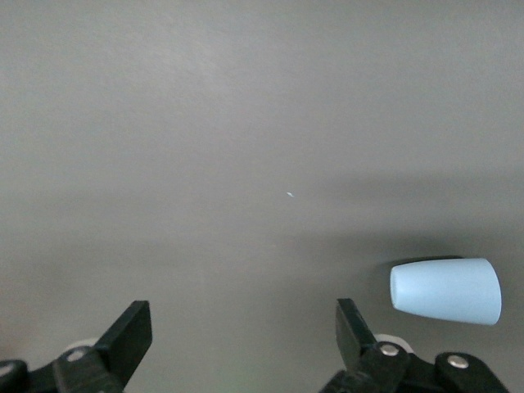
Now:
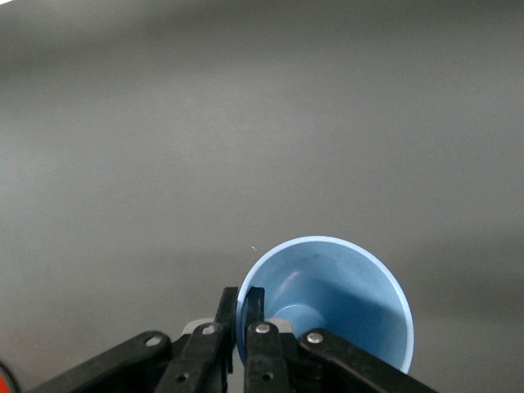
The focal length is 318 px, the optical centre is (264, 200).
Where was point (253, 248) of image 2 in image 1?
[289, 194]
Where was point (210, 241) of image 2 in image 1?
[234, 187]
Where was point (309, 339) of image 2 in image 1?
on the gripper
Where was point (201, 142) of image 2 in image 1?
[229, 62]
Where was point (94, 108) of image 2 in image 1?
[64, 0]
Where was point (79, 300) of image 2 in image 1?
[55, 258]
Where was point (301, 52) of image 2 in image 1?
out of view
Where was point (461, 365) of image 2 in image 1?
hidden
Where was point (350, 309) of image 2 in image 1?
moved
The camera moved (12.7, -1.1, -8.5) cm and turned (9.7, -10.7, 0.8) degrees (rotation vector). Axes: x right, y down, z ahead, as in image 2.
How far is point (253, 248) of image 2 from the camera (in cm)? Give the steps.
In image 1: (289, 194)
Lens distortion: small
Without the rotation = (289, 194) rotated by (-9.7, 10.7, -0.8) degrees = (351, 248)
Disparity in x = 351 − 253 = 98 px
Pixels from centre = 351 − 264 = 87 px
Depth = (focal length × move right − pixels from centre × move ahead) / disparity = (318 × 12.7 − 87 × (-8.5)) / 98 = (4038.6 − (-739.5)) / 98 = 4778.1 / 98 = 48.8 cm
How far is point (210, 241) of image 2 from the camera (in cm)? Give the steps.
In image 1: (234, 187)
Lens distortion: small
Without the rotation = (234, 187) rotated by (-9.7, 10.7, -0.8) degrees = (294, 241)
Disparity in x = 294 − 210 = 84 px
Pixels from centre = 294 − 264 = 30 px
Depth = (focal length × move right − pixels from centre × move ahead) / disparity = (318 × 12.7 − 30 × (-8.5)) / 84 = (4038.6 − (-255)) / 84 = 4293.6 / 84 = 51.1 cm
